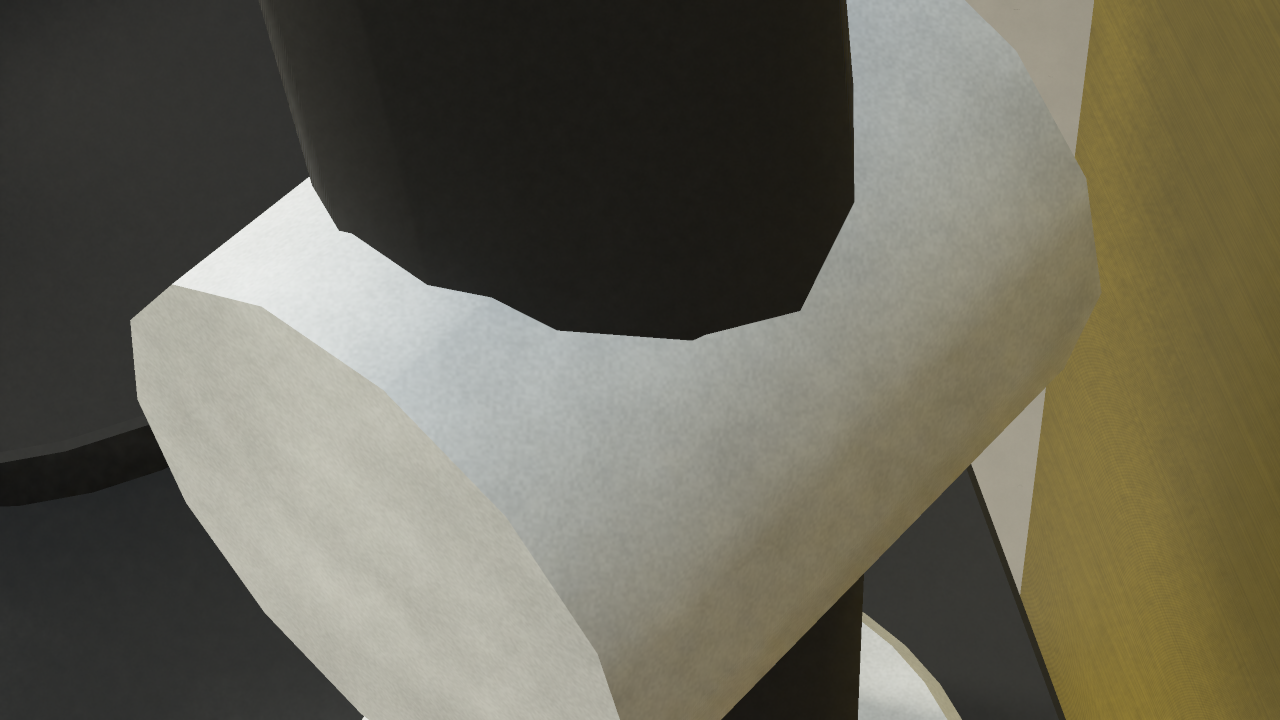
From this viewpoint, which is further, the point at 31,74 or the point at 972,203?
the point at 31,74

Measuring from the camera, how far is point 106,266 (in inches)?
25.05

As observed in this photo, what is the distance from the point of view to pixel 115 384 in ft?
2.007

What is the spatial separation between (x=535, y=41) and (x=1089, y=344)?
96.9 cm

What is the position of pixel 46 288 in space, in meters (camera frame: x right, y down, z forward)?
(-0.146, -0.018, 0.632)

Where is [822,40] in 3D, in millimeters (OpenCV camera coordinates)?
(23, -40, 326)

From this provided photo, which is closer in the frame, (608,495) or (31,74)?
(608,495)

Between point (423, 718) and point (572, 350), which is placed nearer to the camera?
point (572, 350)

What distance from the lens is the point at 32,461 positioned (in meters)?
0.550

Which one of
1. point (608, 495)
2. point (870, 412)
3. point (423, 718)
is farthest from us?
point (423, 718)

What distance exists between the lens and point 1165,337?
3.665ft

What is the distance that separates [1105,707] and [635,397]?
1.049m

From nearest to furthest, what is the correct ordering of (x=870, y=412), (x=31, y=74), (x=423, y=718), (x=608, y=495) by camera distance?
(x=608, y=495) < (x=870, y=412) < (x=423, y=718) < (x=31, y=74)

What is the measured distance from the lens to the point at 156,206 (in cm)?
64.9

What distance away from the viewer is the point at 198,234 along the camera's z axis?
25.27 inches

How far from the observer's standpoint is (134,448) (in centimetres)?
56.7

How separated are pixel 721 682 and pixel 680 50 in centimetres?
9.3

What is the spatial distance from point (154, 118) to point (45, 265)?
55 millimetres

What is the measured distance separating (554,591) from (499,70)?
6.7cm

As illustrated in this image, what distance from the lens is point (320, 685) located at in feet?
1.836

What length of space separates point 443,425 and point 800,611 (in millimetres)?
69

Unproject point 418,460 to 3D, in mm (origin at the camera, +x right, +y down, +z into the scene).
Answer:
(-28, 13, 327)

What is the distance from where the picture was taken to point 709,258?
0.328 meters
